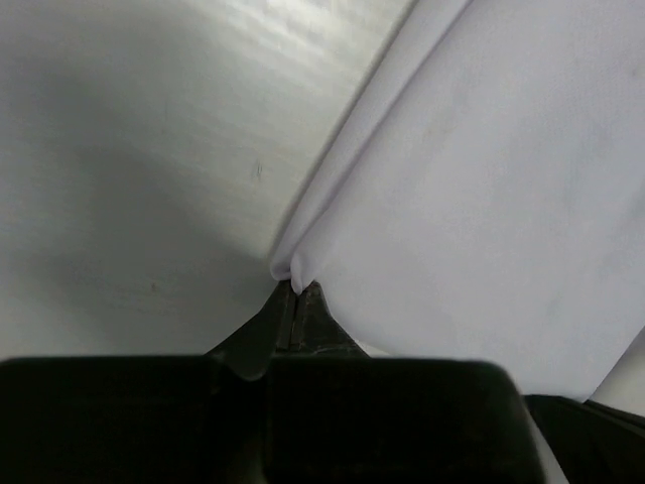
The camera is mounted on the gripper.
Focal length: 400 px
Looking through the camera, the point at (308, 286) is about 0.136 m away.
Looking through the camera, the point at (158, 154) is about 0.114 m away.
Looking through the camera, the point at (550, 185) is about 0.160 m away.
Looking through the camera, the point at (168, 236) is about 0.126 m away.
Looking through the camera, the point at (188, 79) is about 0.107 m away.
